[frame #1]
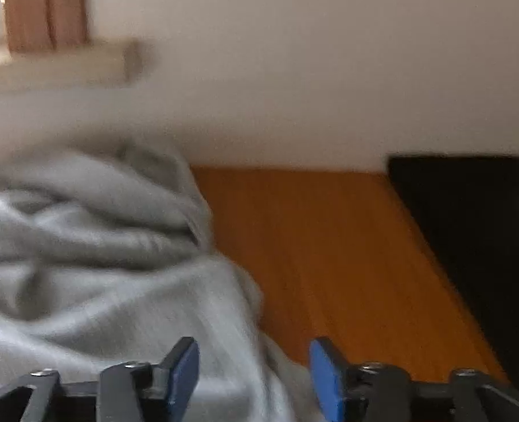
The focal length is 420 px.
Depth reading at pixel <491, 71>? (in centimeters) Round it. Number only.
35

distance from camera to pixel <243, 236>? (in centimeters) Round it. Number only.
29

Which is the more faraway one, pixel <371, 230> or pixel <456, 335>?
pixel <371, 230>

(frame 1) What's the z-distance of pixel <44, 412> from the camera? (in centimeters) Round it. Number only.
6

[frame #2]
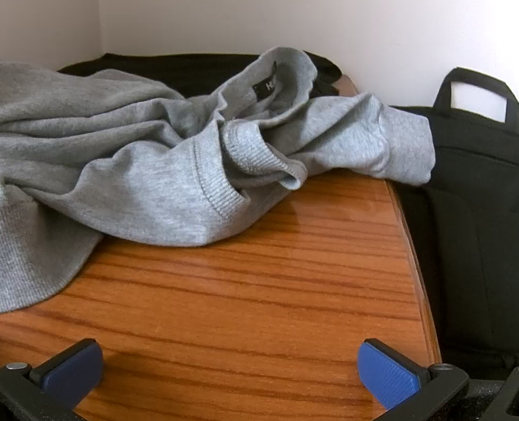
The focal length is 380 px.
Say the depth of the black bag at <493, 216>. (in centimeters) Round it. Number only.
53

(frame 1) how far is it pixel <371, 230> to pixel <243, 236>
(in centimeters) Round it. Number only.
10

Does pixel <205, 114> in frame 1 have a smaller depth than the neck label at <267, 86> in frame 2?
no

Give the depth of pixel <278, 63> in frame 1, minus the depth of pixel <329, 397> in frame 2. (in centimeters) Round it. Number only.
20

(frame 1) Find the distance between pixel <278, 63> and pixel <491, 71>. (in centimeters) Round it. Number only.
21

